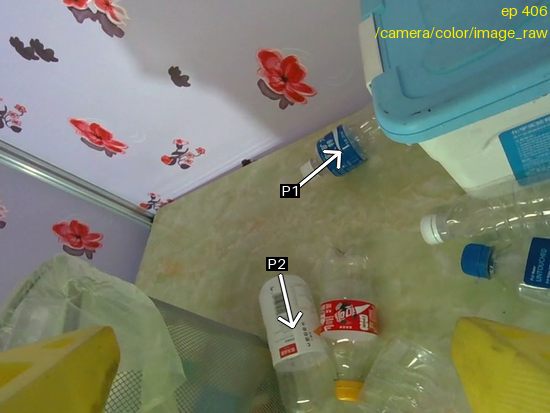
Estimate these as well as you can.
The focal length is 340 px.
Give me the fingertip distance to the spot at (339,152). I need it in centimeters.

I'd put it at 39.6 cm.

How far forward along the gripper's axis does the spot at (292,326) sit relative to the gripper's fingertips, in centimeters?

Approx. 21.8 cm.

